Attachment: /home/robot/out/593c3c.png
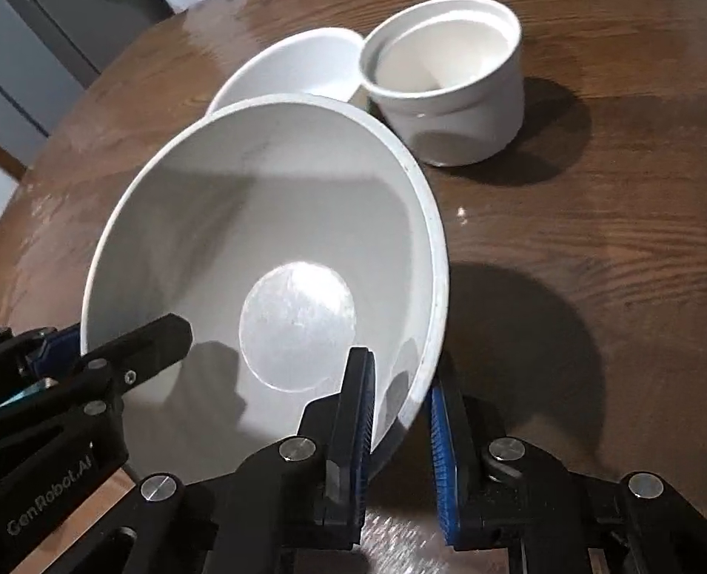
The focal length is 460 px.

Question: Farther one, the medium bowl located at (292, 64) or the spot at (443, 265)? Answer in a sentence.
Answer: The farther one is the medium bowl located at (292, 64).

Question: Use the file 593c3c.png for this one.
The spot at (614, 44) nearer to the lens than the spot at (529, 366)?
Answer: nope

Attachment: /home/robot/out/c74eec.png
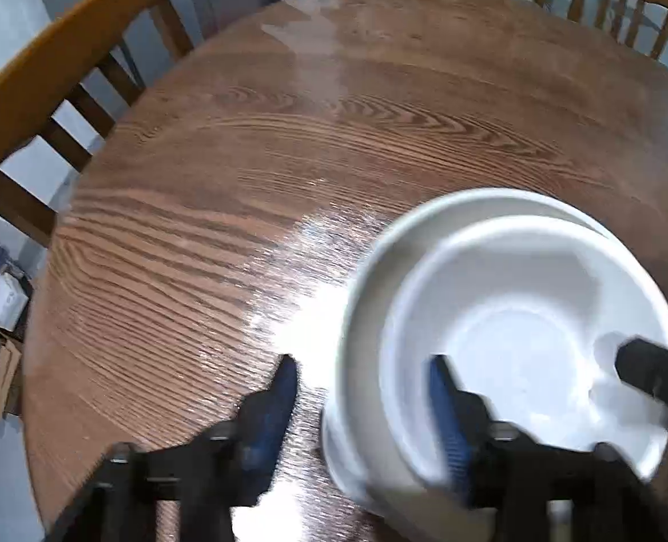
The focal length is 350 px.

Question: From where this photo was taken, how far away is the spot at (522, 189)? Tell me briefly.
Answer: 8.5 inches from the camera.

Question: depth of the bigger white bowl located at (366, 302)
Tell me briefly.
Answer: Maybe 4.6 inches.

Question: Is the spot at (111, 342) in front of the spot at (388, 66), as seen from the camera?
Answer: yep

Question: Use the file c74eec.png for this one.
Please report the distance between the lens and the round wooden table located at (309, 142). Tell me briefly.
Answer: About 9.8 inches from the camera.

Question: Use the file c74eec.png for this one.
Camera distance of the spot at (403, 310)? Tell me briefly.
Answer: 4.8 inches or so.

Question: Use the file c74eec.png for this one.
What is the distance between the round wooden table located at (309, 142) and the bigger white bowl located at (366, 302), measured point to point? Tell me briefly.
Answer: About 6.7 inches.

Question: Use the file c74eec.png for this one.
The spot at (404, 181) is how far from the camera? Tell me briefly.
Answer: 8.8 inches from the camera.

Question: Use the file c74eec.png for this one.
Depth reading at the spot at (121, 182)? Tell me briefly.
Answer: 10.0 inches.

